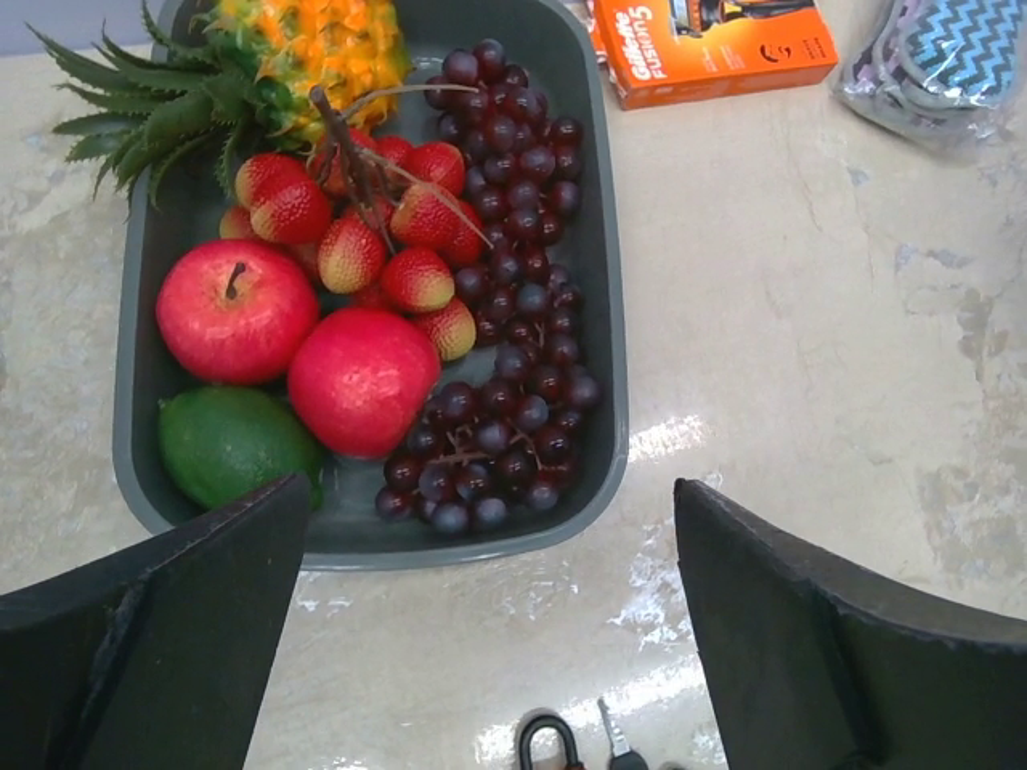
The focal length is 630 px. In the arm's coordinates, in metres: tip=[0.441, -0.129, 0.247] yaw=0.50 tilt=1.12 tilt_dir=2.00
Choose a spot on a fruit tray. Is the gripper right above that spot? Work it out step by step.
Fruit tray: at (543, 39)
Spot straight below the gripper: (451, 531)
Gap right in the picture ≈ 0.048 m
Gap up in the picture ≈ 0.312 m
Picture right, in the arm's axes = (cos(yaw), sin(yaw)) = (cos(0.50), sin(0.50)) = (0.878, 0.479)
Picture up, in the arm's axes = (-sin(yaw), cos(yaw)) = (-0.479, 0.878)
Move = gap right * picture right + gap up * picture up = 0.048 * (0.878, 0.479) + 0.312 * (-0.479, 0.878) = (-0.107, 0.297) m
New position = tip + move = (0.441, -0.129) + (-0.107, 0.297) = (0.334, 0.168) m
Distance to move = sqrt((-0.107)^2 + 0.297^2) = 0.316 m
Lined up (within 0.02 m)? 0.316 >= 0.02, so no
